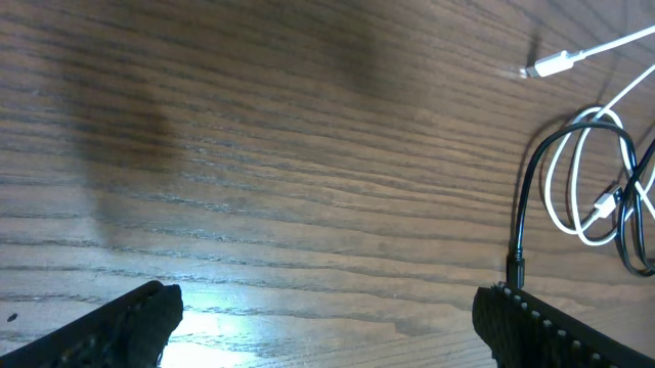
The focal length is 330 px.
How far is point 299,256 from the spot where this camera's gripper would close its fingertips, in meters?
0.066

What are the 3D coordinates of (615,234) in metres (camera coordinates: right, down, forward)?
(0.236, 0.042, 0.272)

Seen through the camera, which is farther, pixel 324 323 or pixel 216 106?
pixel 324 323

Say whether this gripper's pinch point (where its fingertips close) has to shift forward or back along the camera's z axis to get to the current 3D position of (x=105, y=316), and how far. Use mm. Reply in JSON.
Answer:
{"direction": "back", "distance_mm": 23}

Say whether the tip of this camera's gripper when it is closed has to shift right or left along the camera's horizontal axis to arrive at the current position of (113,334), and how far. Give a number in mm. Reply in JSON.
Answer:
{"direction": "left", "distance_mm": 48}

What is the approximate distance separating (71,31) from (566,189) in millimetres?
291

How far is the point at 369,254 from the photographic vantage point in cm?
17.7

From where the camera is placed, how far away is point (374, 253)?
7.00 inches

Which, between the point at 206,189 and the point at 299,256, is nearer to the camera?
the point at 206,189

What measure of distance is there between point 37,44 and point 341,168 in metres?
0.120

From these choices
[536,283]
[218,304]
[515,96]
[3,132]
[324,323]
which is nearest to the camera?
[3,132]

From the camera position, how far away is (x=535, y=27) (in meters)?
0.195

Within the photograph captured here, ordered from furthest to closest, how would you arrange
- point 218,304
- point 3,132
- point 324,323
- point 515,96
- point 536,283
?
point 536,283, point 515,96, point 324,323, point 218,304, point 3,132

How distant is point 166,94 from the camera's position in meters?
0.125

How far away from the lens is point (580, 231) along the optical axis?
0.247 metres

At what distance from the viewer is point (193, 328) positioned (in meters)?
0.146

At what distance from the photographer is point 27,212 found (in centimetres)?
11.5

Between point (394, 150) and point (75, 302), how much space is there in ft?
0.497

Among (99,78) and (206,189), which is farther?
(206,189)

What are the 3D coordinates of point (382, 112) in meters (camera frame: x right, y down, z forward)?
(0.026, -0.035, 0.164)

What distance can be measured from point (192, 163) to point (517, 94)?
0.186 m

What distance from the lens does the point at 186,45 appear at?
12.5cm

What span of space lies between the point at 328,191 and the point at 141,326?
9.5 cm

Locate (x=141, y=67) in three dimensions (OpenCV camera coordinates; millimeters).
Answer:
(-69, -42, 120)

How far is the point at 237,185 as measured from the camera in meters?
0.142

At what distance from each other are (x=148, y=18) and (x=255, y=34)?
0.125 ft

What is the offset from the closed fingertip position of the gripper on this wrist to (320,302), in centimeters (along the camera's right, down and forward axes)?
(-0.4, 2.7, 7.5)
